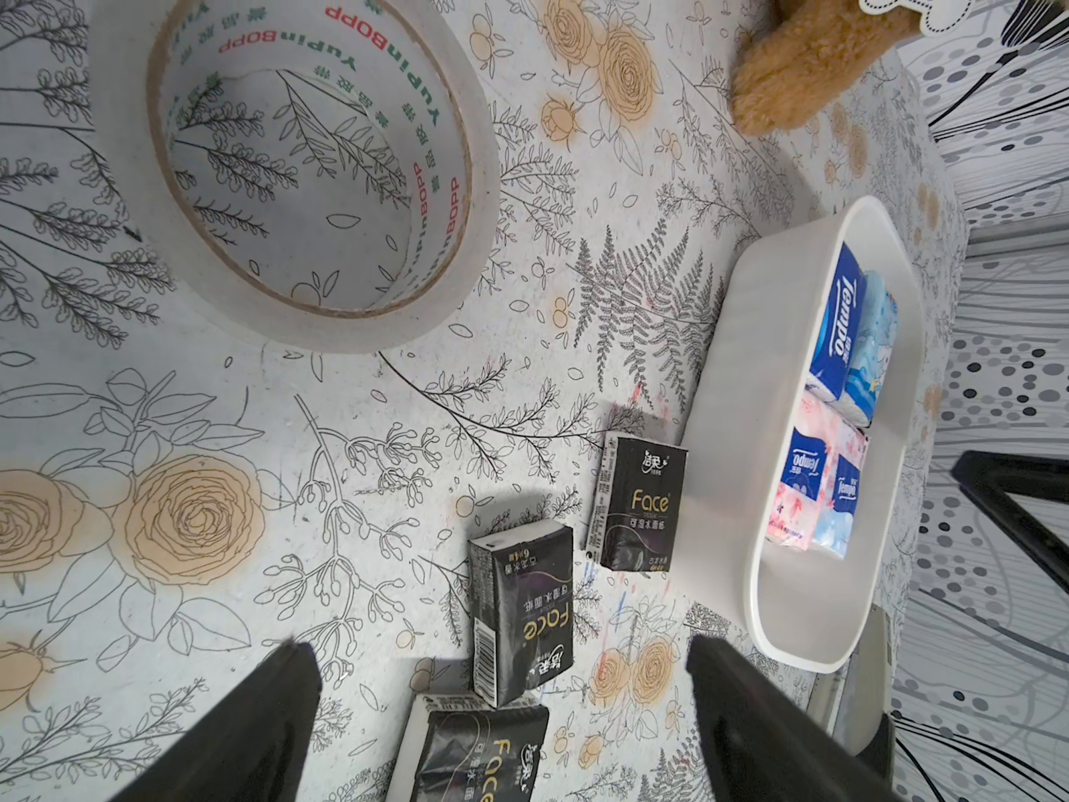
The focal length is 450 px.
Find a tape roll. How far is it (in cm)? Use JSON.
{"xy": [296, 140], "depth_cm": 15.0}
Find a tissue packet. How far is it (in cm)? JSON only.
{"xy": [840, 324], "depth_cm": 24.6}
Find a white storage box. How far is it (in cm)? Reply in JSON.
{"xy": [796, 597], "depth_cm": 31.1}
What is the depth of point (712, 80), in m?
0.270
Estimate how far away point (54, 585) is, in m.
0.125
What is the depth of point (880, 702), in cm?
38.0
